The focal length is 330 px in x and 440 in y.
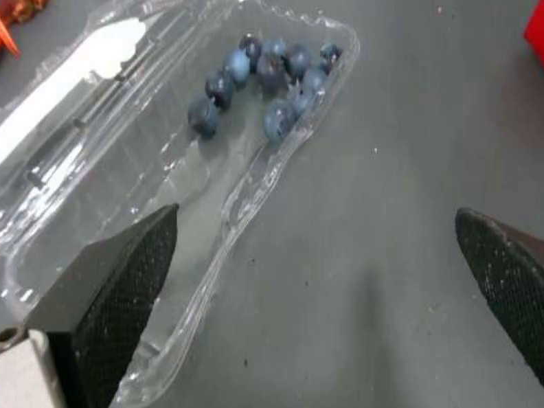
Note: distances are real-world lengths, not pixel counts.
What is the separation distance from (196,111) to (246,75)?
0.041 metres

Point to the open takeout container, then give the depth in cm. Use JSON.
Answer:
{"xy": [164, 157], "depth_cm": 21.4}

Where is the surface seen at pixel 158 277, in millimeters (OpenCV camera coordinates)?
(-35, 17, 105)

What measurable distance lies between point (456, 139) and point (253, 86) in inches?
5.45

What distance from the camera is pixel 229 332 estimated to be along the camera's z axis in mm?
161

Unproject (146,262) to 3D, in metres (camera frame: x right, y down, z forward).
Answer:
(-0.036, 0.013, 0.098)

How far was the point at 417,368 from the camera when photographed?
0.148m

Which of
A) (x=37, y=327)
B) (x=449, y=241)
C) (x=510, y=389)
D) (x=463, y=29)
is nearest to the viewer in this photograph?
(x=37, y=327)

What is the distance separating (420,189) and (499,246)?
101 mm

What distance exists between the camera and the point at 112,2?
304 millimetres

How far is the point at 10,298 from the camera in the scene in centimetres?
17.6

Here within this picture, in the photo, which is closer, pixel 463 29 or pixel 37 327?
pixel 37 327

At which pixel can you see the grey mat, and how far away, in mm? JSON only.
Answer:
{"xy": [403, 177], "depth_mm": 196}

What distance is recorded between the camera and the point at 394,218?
0.183 m

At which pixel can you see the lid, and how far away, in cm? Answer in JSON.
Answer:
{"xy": [61, 108], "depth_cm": 20.0}

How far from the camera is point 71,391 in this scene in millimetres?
71

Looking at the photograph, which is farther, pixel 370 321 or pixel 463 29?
pixel 463 29

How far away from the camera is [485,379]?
144 mm

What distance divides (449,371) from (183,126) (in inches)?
7.36

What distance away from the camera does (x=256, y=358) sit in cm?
15.5
